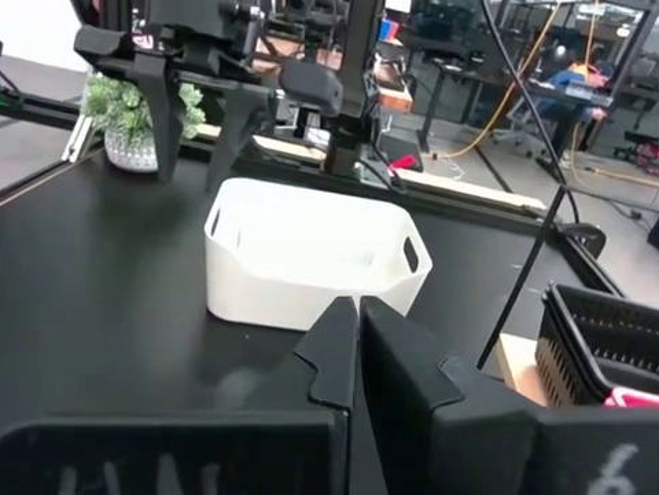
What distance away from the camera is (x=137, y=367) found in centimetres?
33.9

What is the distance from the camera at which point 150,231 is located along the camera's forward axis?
0.523 m

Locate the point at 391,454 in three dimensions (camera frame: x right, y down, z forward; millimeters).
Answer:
(11, 36, 78)

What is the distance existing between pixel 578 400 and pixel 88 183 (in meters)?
0.611

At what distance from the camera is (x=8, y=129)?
3.123 meters

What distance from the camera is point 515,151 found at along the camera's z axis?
4508 mm

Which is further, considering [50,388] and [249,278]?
[249,278]

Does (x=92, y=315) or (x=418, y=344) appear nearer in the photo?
(x=418, y=344)

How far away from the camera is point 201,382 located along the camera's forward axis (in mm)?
339

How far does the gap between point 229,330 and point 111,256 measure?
16.5cm

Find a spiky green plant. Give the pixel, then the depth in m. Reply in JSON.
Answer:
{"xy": [129, 117], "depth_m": 0.591}

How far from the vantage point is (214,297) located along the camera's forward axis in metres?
0.400

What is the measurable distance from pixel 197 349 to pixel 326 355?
320 millimetres

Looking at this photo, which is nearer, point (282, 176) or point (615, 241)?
point (282, 176)

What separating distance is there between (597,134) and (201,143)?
4.482 m

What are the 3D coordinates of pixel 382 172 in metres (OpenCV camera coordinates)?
(0.089, -0.126, 0.757)

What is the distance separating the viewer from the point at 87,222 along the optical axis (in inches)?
20.20

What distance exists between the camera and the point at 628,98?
13.294 ft
